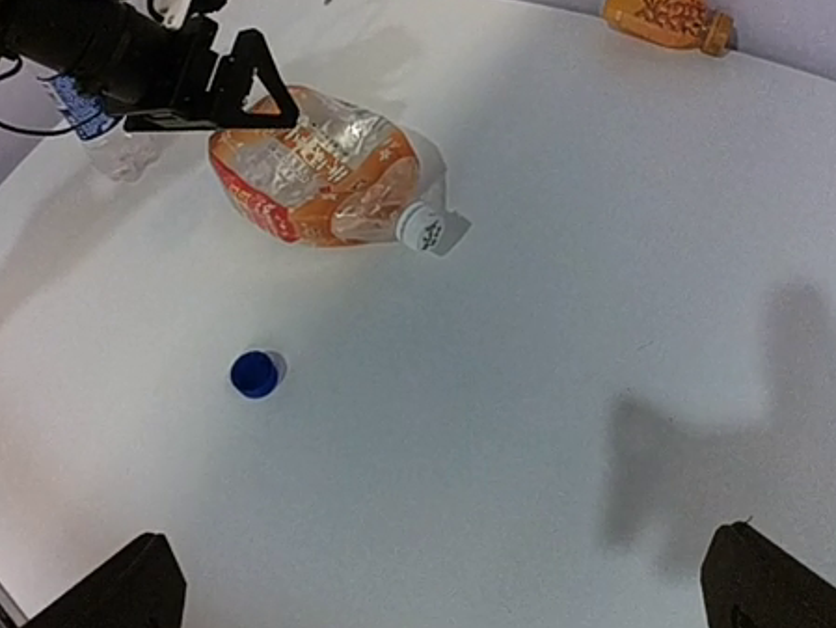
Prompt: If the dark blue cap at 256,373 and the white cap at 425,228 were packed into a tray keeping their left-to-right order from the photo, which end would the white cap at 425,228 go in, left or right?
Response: right

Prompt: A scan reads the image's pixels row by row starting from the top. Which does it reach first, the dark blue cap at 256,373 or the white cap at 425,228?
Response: the white cap

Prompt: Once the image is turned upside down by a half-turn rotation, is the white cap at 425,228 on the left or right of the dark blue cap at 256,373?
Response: left

